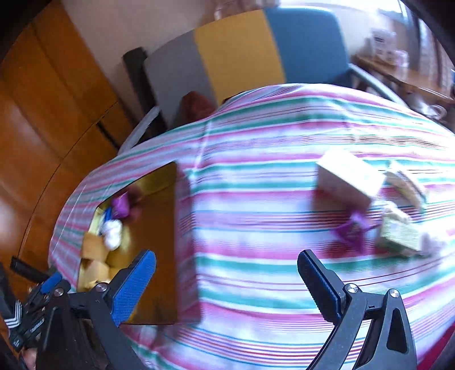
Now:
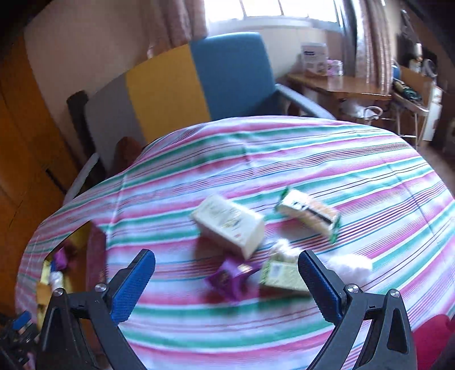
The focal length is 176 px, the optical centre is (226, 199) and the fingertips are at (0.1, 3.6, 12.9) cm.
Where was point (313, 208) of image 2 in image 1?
[412, 181]
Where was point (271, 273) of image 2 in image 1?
[391, 229]
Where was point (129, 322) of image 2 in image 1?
[226, 282]
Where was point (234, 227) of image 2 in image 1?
[364, 182]
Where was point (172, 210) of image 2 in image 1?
[278, 160]
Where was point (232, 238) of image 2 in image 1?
[364, 191]
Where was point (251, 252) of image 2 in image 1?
[366, 210]
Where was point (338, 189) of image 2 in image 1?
[422, 172]
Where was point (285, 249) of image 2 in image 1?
[396, 210]
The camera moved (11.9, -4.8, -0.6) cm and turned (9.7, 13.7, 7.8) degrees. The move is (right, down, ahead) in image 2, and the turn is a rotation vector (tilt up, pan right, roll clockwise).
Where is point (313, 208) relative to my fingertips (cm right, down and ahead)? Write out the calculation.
Match in image 1: (412, 181)
Lens distortion: too large to triangulate
Estimated depth: about 23.5 cm
Right of the camera: about 12.9 cm
Down from the camera: about 1.3 cm
From the fingertips = (right, down, depth) - fingertips = (12.9, 1.3, 23.5) - (0.1, 3.6, 12.9) = (12.8, -2.3, 10.6) cm
Between the fingers? no
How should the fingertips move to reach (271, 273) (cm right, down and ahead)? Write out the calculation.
Match in image 1: (391, 229)
Lens distortion: too large to triangulate
Estimated depth: about 18.8 cm
Right of the camera: about 5.3 cm
Down from the camera: about 8.6 cm
From the fingertips = (right, down, depth) - fingertips = (5.3, 8.6, 18.8) - (0.1, 3.6, 12.9) = (5.2, 5.0, 5.9) cm
Between the fingers? no
